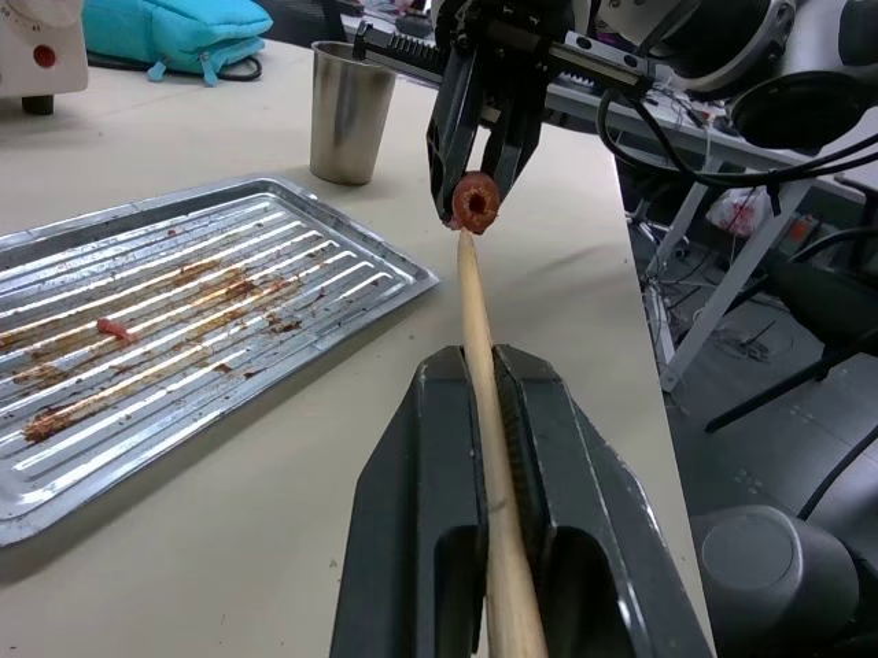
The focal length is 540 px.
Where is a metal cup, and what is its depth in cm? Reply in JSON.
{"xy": [346, 113], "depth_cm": 37.8}
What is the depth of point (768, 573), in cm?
33.5
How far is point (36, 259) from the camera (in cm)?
24.2
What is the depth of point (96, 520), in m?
0.149
